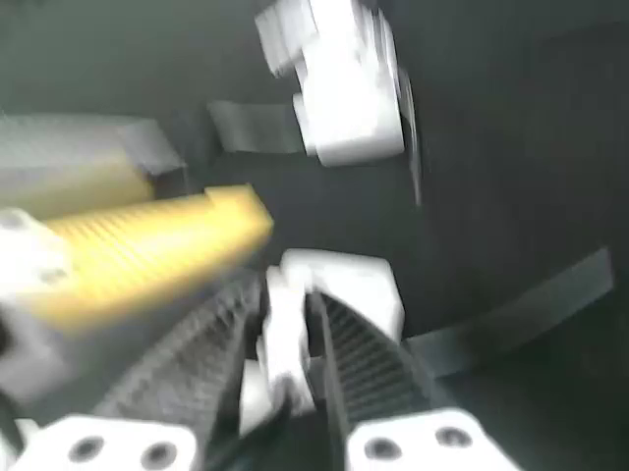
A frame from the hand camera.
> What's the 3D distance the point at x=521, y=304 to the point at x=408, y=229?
58 mm
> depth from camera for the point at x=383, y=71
231 mm
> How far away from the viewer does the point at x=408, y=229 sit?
211 mm
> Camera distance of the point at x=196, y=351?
98 mm
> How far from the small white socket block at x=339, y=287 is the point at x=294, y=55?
145 mm
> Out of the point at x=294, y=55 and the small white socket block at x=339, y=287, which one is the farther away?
the point at x=294, y=55
